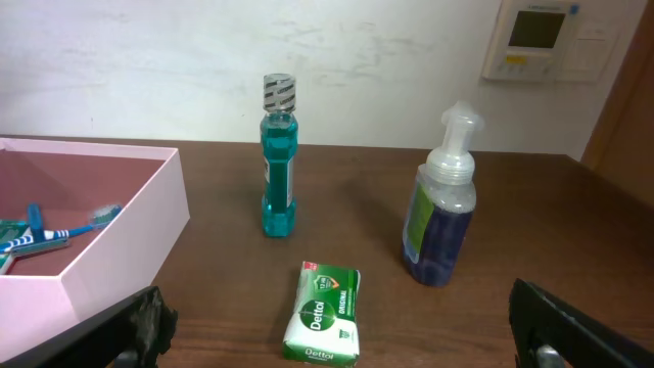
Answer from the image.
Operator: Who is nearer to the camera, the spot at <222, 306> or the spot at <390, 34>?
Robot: the spot at <222, 306>
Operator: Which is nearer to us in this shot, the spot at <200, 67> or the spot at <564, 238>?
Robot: the spot at <564, 238>
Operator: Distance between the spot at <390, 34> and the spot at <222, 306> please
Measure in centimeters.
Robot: 47.4 cm
